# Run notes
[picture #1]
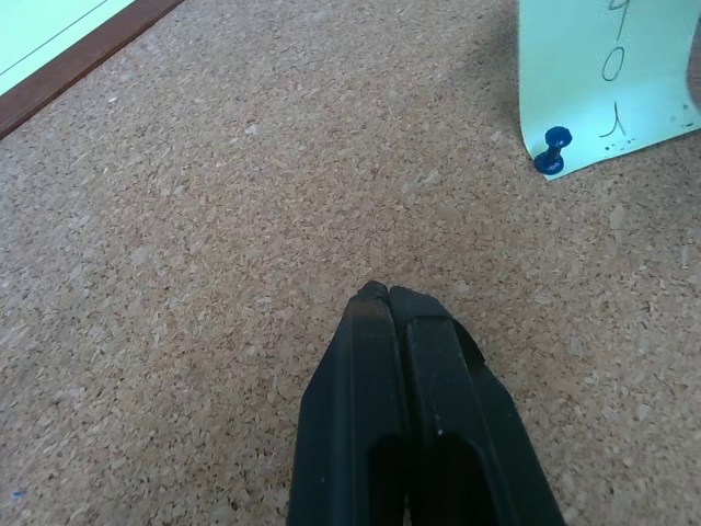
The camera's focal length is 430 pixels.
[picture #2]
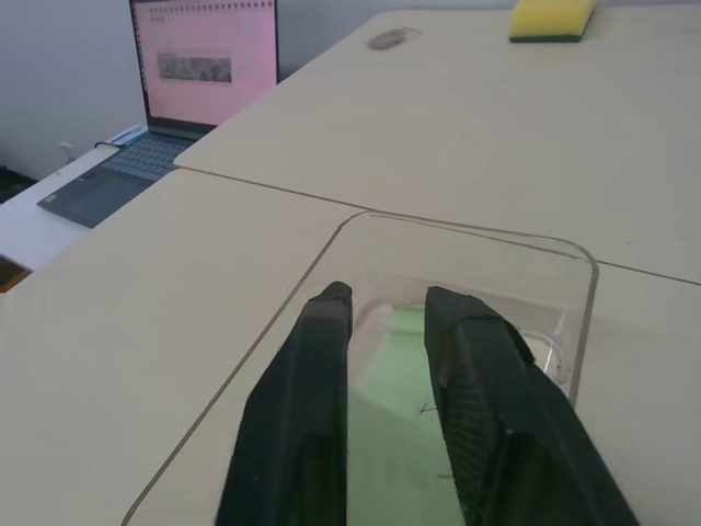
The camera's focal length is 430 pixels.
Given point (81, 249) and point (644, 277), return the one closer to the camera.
point (644, 277)
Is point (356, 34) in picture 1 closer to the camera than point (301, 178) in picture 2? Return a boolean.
true
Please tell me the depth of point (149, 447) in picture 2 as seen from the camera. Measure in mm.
about 202mm
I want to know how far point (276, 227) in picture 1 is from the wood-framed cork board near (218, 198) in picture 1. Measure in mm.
about 22mm
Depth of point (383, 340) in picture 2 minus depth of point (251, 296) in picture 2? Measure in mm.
about -44mm
